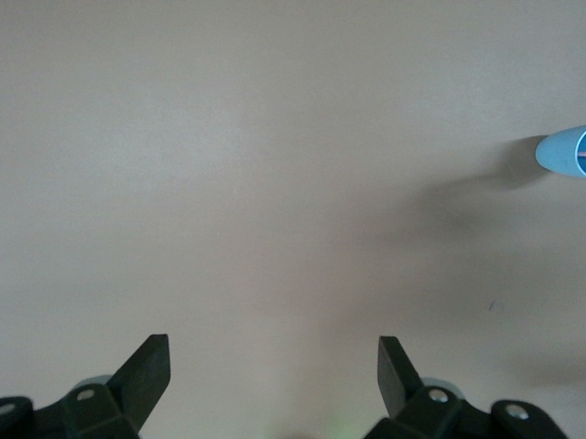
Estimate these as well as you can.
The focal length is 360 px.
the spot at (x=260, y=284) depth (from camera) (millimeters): 622
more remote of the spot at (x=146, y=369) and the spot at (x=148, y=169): spot at (x=148, y=169)
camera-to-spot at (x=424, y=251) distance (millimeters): 607
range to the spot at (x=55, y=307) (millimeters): 636
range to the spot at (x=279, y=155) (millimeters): 581
